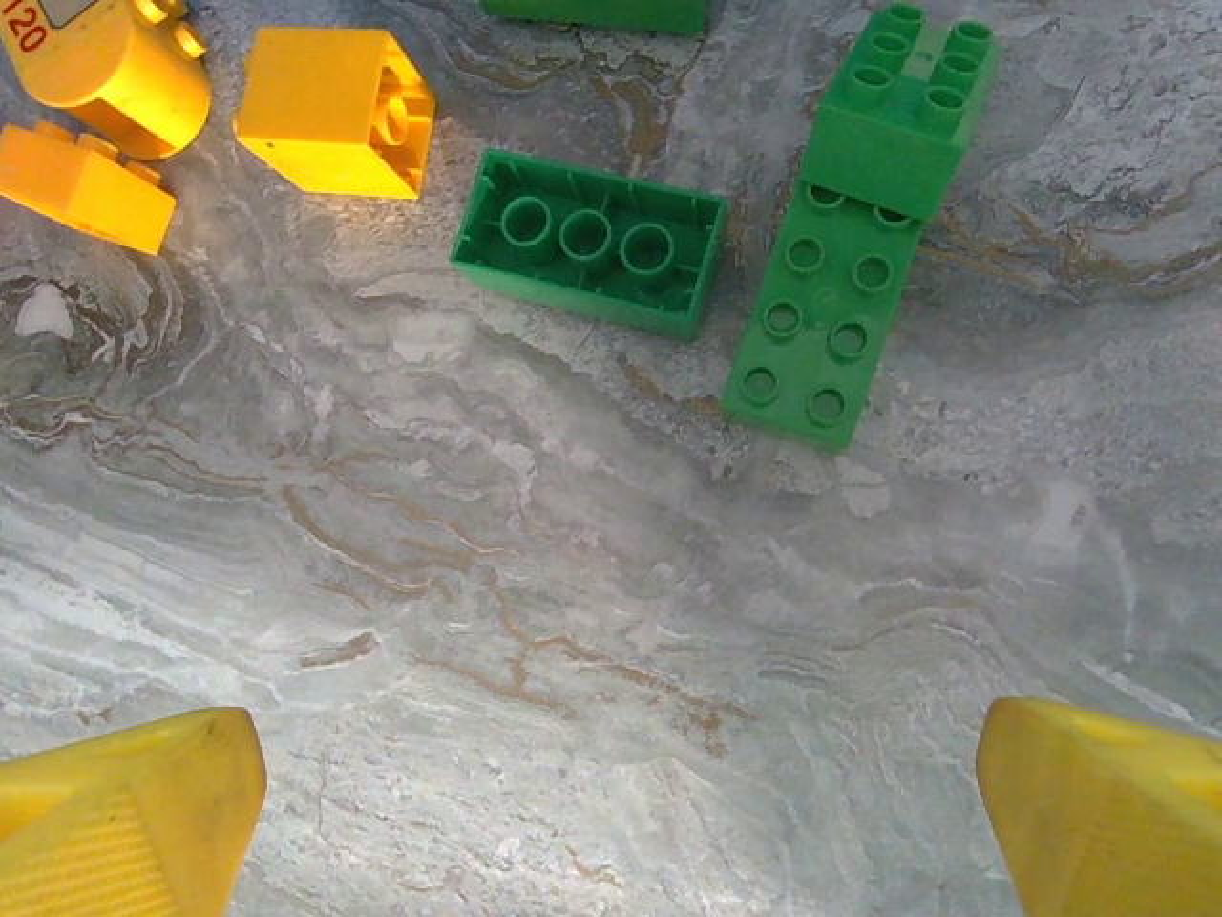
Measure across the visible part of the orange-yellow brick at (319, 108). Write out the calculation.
Physical size ~ 5.0 cm
Opposite edges: (244, 104), (433, 116)
Size in pixels = sqrt((433 - 244)**2 + (116 - 104)**2) = 189 px
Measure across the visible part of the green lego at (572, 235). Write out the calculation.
Physical size ~ 6.5 cm
Opposite edges: (469, 210), (713, 271)
Size in pixels = sqrt((713 - 469)**2 + (271 - 210)**2) = 252 px
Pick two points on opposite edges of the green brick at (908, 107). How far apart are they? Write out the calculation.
Physical size ~ 3.1 cm
Opposite edges: (832, 82), (974, 129)
Size in pixels = sqrt((974 - 832)**2 + (129 - 82)**2) = 150 px
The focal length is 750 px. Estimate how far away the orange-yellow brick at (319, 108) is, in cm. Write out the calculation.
Depth = focal length * physical size / size in pixels = 750 * 5.0 / 189 = 19.8 cm
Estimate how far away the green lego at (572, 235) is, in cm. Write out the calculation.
Depth = focal length * physical size / size in pixels = 750 * 6.5 / 252 = 19.3 cm
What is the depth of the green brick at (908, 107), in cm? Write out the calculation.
Depth = focal length * physical size / size in pixels = 750 * 3.1 / 150 = 15.5 cm
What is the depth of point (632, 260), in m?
0.188
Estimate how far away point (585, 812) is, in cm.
19.2
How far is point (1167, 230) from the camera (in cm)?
18.1
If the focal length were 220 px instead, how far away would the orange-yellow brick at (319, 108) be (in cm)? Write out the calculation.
Depth = focal length * physical size / size in pixels = 220 * 5.0 / 189 = 5.8 cm
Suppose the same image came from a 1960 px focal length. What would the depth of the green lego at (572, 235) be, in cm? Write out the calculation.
Depth = focal length * physical size / size in pixels = 1960 * 6.5 / 252 = 50.6 cm
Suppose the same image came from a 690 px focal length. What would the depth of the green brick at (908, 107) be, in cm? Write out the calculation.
Depth = focal length * physical size / size in pixels = 690 * 3.1 / 150 = 14.3 cm
